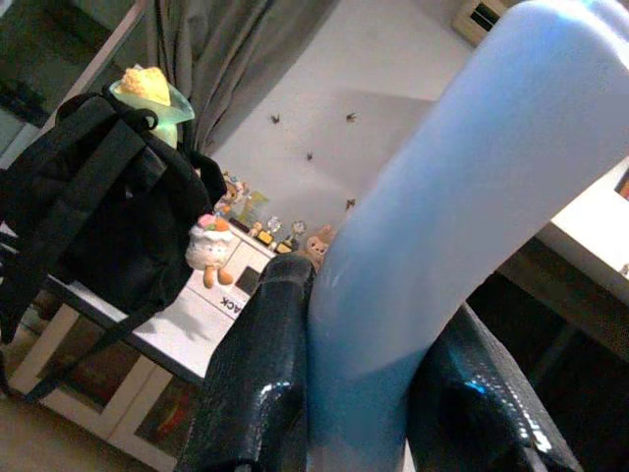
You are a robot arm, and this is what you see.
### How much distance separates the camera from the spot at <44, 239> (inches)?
20 inches, roughly.

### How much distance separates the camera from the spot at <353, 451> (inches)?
3 inches, roughly.

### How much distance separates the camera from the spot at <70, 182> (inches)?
21 inches, roughly.

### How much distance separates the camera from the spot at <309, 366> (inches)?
3 inches, roughly.

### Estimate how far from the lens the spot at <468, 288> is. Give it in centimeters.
6 centimeters or so.

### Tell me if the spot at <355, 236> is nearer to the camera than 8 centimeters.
yes

